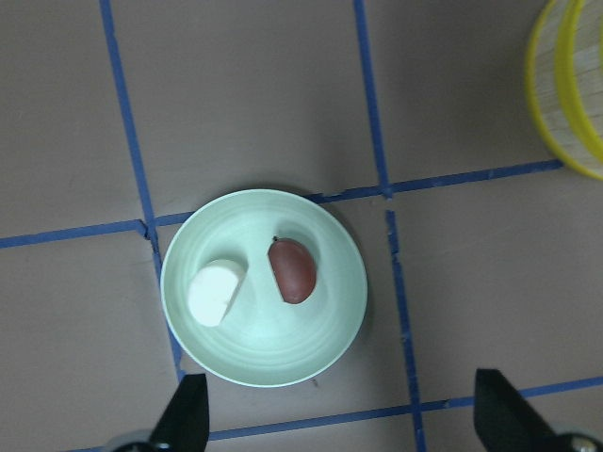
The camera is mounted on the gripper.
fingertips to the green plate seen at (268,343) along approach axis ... 28.5 cm.
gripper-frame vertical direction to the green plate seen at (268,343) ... Down.
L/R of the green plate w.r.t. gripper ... Left.
